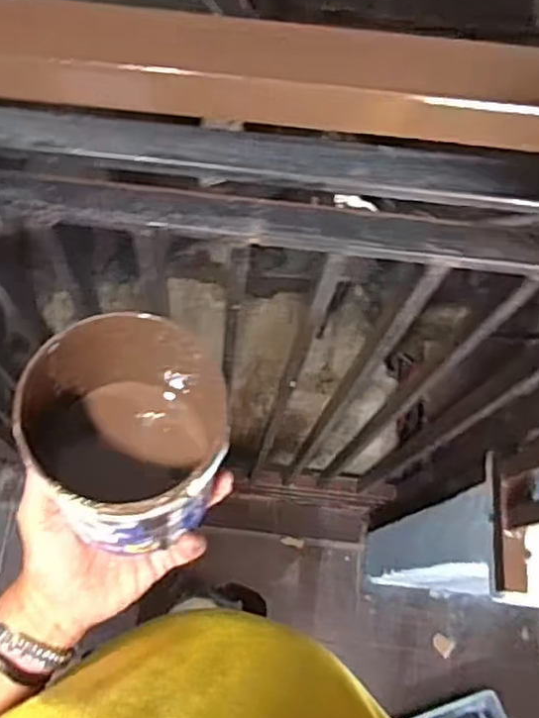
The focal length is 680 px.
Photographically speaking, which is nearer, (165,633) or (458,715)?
(165,633)

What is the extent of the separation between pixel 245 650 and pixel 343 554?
5.159 feet

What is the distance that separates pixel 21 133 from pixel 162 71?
11.5 centimetres

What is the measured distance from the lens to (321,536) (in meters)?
1.95

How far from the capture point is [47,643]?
0.43m

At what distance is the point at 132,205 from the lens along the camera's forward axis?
564 mm

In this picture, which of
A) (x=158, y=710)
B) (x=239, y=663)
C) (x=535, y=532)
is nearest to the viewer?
(x=158, y=710)

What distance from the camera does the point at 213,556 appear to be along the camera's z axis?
1.89 meters

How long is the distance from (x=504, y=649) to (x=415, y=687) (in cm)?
26.8

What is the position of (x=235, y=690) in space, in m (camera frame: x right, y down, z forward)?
(-0.020, 0.184, 0.378)

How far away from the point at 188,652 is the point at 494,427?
47.48 inches

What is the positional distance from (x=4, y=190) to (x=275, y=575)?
62.48 inches

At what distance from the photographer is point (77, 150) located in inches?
18.89

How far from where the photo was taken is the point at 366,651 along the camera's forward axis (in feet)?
6.73

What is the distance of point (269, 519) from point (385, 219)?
1.47 m

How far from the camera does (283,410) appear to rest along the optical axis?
2051 mm

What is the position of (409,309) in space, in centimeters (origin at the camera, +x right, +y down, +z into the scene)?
(13.2, -4.8, 66.6)

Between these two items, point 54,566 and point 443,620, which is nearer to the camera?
point 54,566

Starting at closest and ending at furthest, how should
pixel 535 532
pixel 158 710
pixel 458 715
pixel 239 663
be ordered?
pixel 158 710, pixel 239 663, pixel 535 532, pixel 458 715

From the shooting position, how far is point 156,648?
40.3 cm

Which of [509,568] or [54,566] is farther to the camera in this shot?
[509,568]

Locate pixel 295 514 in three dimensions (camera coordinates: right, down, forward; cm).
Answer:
(6.9, 43.7, 193.4)

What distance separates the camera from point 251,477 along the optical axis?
5.577 ft
